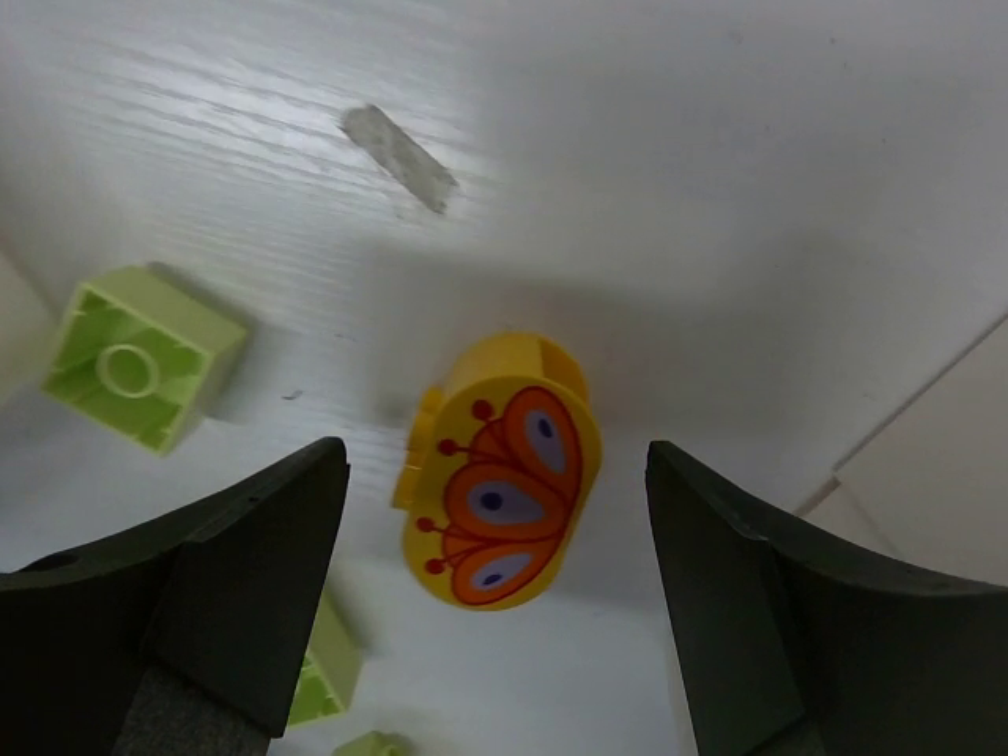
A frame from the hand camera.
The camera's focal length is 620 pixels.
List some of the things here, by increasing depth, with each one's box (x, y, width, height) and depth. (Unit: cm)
- yellow butterfly toy block: [394, 334, 208, 276], 13.7 cm
- green toy block: [43, 266, 204, 189], 14.0 cm

